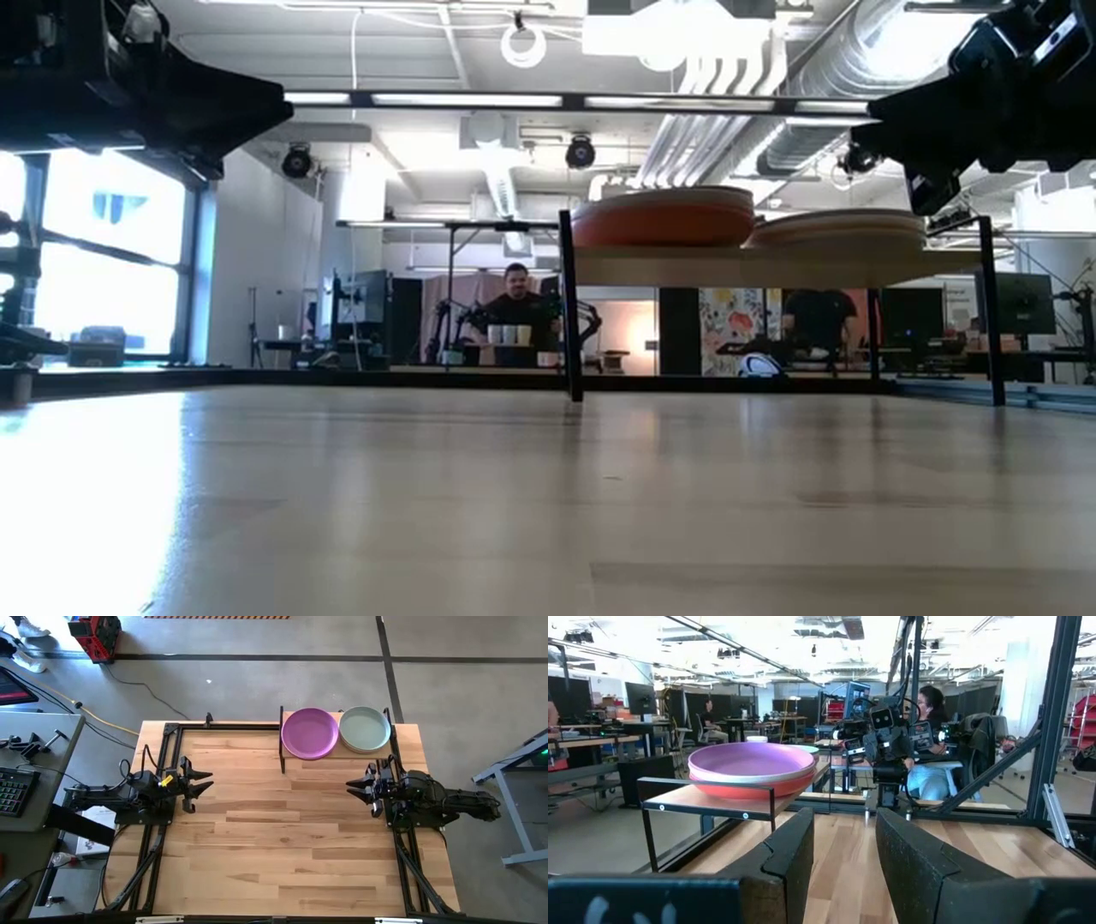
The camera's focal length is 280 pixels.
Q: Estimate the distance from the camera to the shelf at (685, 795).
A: 0.42 m
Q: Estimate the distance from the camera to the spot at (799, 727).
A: 4.81 m
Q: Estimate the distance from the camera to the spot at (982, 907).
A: 0.05 m
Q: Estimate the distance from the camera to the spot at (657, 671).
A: 4.66 m
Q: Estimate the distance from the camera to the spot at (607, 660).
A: 4.34 m
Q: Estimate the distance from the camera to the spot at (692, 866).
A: 0.50 m
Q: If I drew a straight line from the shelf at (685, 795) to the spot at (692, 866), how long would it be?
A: 0.16 m
